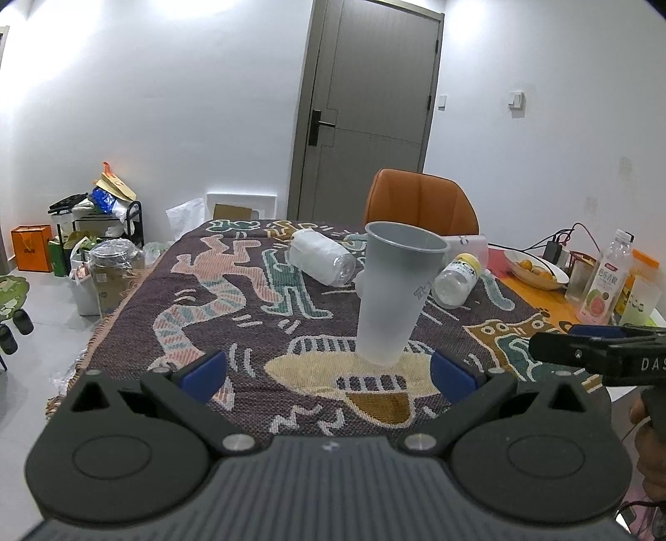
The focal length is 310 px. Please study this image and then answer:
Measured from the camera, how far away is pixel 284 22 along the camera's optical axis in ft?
4.575

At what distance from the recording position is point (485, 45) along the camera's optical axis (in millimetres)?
1159

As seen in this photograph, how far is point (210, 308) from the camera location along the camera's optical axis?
1.280 ft

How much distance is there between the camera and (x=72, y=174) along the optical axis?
4.924ft

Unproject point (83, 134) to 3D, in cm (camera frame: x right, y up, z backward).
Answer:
(-165.6, 96.7, -140.6)

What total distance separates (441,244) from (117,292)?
1.418m

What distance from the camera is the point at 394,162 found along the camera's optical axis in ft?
6.361

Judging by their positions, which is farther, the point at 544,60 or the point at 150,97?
the point at 150,97

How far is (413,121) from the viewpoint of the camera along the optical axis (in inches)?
72.13

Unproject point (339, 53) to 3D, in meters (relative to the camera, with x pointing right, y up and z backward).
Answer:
(0.061, 1.396, -1.553)

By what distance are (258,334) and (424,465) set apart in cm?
32.5

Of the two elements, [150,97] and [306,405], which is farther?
[150,97]

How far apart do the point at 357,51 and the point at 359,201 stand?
40.39 inches

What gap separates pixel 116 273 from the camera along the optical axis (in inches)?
45.57

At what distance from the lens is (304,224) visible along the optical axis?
0.771 metres

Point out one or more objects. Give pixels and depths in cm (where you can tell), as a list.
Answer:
- orange chair [421, 204]: 110.8 cm
- drink bottle [604, 283]
- frosted translucent cup [396, 291]: 28.6 cm
- patterned tablecloth [233, 308]: 39.6 cm
- fruit bowl [537, 271]: 66.8 cm

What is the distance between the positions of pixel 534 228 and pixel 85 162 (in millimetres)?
2595
